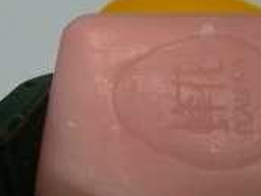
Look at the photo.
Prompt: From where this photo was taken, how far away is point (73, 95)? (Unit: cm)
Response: ~8.2cm

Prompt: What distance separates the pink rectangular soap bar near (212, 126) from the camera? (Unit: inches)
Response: ~2.9in

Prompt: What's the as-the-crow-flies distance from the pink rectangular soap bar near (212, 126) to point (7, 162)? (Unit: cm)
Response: ~4.3cm

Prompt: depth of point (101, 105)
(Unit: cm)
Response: ~7.9cm

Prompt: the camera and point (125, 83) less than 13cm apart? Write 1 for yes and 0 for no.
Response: 1

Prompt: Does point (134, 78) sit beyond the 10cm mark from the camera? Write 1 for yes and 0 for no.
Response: 0

